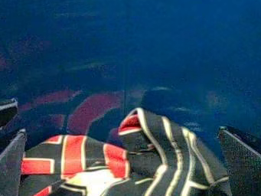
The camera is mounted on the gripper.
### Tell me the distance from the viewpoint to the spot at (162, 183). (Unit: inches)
around 9.1 inches

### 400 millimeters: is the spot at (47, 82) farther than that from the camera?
no

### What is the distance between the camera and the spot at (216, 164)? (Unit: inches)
around 8.7 inches

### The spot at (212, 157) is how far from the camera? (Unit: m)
around 0.220 meters

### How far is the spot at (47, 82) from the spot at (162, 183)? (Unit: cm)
around 11.3 centimeters

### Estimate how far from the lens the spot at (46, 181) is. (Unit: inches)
around 10.1 inches

